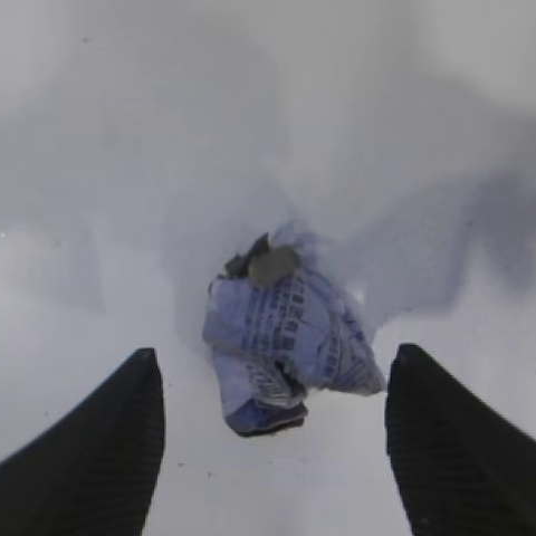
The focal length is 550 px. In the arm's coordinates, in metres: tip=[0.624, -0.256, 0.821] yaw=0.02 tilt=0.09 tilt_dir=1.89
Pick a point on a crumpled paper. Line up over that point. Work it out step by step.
Crumpled paper: pixel (288, 336)
Where the gripper would land: (272, 359)
Error right in the image ≈ 0.004 m
Error up in the image ≈ 0.005 m
Image right, in the arm's axes = (cos(yaw), sin(yaw)) = (cos(0.02), sin(0.02)) = (1.000, 0.020)
Image up, in the arm's axes = (-sin(yaw), cos(yaw)) = (-0.020, 1.000)
Move = error right * image right + error up * image up = 0.004 * (1.000, 0.020) + 0.005 * (-0.020, 1.000) = (0.004, 0.005) m
Goal = tip + move = (0.624, -0.256) + (0.004, 0.005) = (0.628, -0.251) m
Distance to move = sqrt(0.004^2 + 0.005^2) = 0.006 m
Lined up before the move (within 0.02 m)? 0.006 < 0.02, so yes
